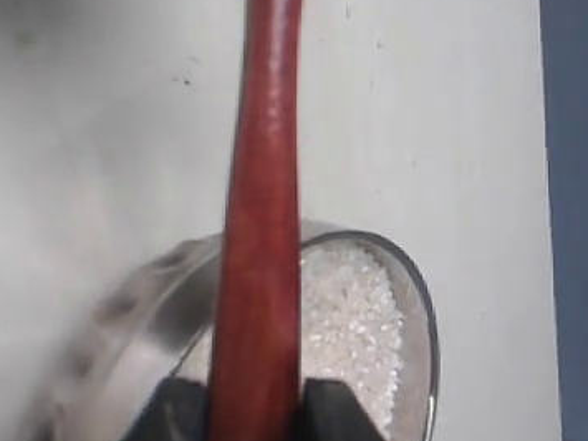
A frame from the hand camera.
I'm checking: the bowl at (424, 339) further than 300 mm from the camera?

No.

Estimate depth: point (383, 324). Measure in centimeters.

25

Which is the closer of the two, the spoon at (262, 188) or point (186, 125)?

spoon at (262, 188)

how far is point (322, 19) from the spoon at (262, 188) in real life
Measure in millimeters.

184

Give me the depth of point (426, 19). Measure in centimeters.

33

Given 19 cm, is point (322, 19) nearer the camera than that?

No.

